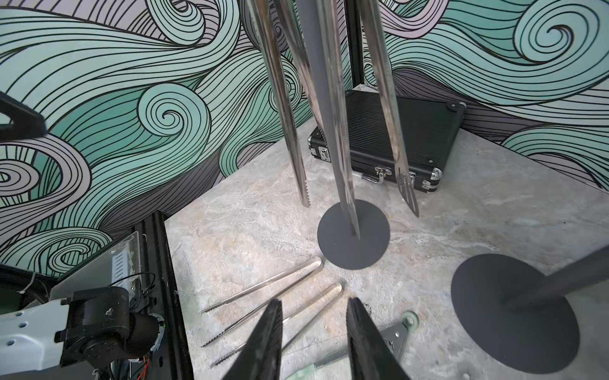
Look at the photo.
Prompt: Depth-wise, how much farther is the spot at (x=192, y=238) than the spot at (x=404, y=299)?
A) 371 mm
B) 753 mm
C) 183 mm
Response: C

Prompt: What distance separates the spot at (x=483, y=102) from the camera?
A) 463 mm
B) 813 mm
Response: A

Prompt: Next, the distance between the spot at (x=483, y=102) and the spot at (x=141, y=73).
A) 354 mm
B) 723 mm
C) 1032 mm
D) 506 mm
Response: B

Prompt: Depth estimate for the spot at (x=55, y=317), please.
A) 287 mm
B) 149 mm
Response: A

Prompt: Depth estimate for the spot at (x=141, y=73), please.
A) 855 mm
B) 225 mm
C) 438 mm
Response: C

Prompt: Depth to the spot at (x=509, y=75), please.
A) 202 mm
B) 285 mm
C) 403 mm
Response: C

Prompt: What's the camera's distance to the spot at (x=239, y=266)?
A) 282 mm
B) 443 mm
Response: B

